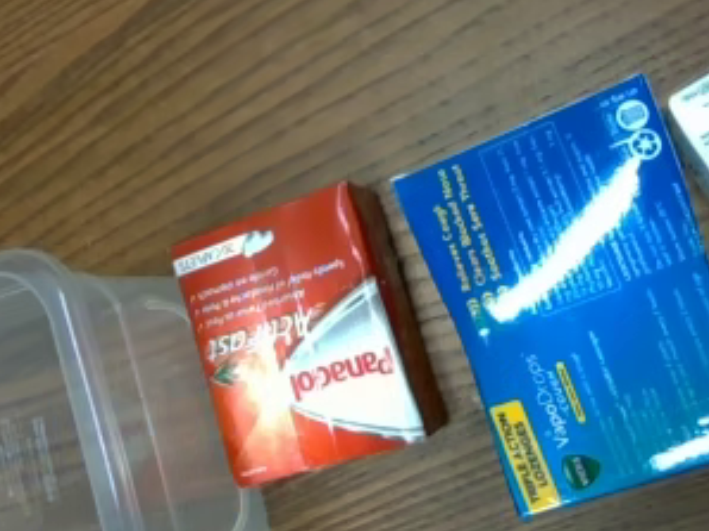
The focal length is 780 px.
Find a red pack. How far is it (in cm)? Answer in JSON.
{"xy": [324, 386], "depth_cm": 25.3}
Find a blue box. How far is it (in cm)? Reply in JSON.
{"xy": [629, 398], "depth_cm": 22.1}
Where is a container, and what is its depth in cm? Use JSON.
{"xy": [1, 384], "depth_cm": 33.0}
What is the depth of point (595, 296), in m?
0.222
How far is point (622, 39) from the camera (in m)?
0.250
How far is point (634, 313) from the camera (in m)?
0.219
